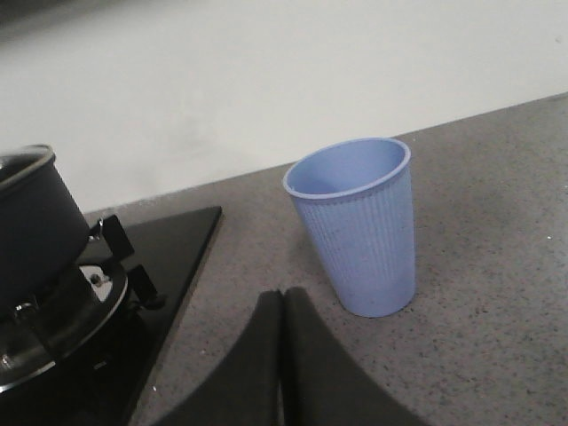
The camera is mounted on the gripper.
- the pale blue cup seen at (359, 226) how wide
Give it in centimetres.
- The breadth of the pale blue cup seen at (359, 226) is about 6.7cm.
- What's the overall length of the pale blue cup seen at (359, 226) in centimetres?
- In the real world, the longest dimension of the pale blue cup seen at (359, 226) is about 12.0cm.
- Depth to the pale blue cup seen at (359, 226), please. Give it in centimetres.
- In this image, the depth of the pale blue cup seen at (359, 226) is roughly 25.2cm.
